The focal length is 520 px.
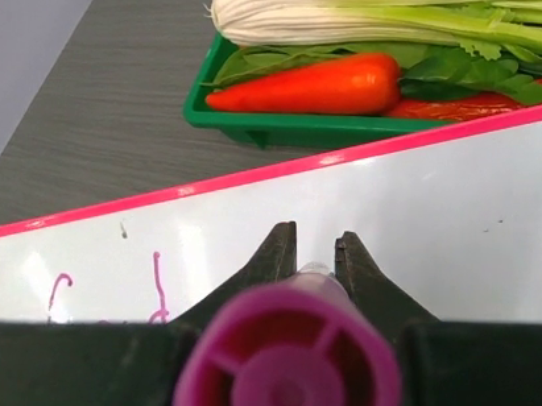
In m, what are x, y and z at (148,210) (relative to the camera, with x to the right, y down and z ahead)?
(-0.057, 0.003, 0.253)

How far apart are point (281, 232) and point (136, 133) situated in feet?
1.535

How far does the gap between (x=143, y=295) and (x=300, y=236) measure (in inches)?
3.45

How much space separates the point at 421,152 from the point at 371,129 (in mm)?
159

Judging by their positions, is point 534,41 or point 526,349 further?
point 534,41

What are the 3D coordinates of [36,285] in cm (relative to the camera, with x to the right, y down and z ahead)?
(-12.3, 4.3, 28.7)

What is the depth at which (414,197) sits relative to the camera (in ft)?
0.655

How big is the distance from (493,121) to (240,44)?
0.280 meters

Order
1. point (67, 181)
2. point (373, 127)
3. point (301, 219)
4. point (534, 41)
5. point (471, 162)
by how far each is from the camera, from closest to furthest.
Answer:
1. point (471, 162)
2. point (301, 219)
3. point (534, 41)
4. point (373, 127)
5. point (67, 181)

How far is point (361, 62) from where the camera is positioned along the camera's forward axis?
34.8 centimetres

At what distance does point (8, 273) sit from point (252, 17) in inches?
9.59

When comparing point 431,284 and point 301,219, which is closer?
point 431,284

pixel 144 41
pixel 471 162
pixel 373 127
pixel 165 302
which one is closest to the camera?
pixel 471 162

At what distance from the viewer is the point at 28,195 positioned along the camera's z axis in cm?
62.8

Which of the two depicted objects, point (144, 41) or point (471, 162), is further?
point (144, 41)

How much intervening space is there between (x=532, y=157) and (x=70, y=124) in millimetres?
581

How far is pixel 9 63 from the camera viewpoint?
2.454 feet

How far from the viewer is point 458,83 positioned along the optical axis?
1.047ft

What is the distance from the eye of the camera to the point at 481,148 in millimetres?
188

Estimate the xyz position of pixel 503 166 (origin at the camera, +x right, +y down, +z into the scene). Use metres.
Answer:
(0.087, -0.014, 0.185)

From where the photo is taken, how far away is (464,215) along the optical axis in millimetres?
192

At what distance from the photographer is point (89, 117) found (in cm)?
63.4

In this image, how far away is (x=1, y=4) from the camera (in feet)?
2.382
